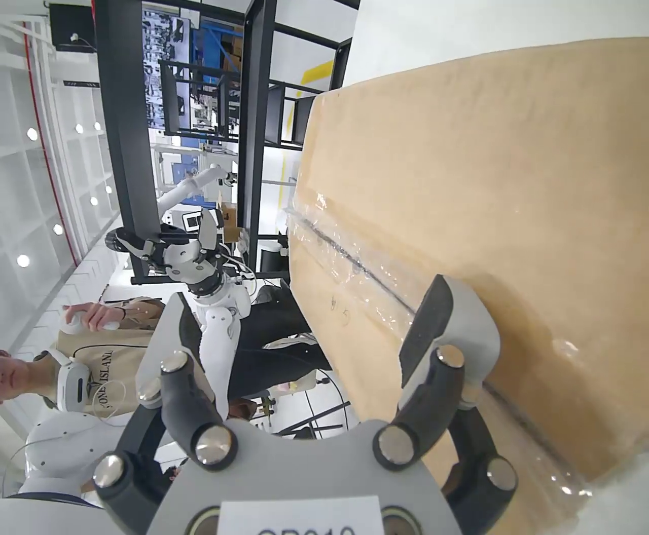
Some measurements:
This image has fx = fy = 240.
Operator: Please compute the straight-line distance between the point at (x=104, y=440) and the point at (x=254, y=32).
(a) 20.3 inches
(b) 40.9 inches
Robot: (b)
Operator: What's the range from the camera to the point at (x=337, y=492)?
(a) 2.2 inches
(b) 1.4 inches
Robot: (a)
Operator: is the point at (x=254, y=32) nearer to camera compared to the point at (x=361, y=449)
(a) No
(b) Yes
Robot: (a)
